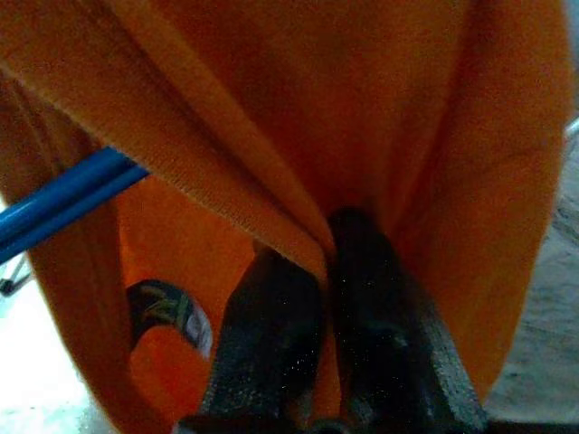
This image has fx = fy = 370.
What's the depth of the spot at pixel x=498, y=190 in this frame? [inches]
Around 3 inches.
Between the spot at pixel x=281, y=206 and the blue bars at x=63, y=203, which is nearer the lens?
The spot at pixel x=281, y=206.
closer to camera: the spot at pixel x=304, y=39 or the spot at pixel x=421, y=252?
The spot at pixel x=304, y=39.
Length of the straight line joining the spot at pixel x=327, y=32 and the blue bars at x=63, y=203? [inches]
Around 3 inches.
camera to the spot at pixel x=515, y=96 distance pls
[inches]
Around 3 inches.
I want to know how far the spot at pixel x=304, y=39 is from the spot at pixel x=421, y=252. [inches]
Around 2 inches.
